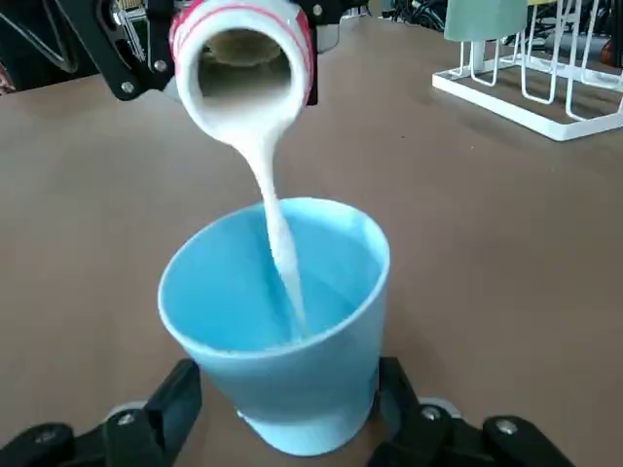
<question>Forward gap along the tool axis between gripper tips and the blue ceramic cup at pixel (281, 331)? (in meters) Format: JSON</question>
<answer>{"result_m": 0.02}</answer>
